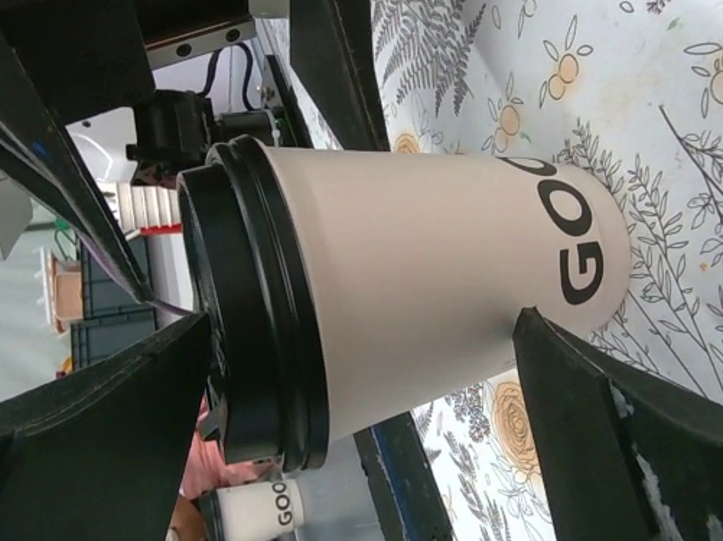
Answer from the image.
What's the left-right separation from the fingertips to the lid @ (250, 284) (centimeters)? Answer: 2.4 cm to the left.
I need to know whether the cup @ (365, 280) is less than 3.7 cm from the hand's fingertips. (yes/no) Answer: Yes.
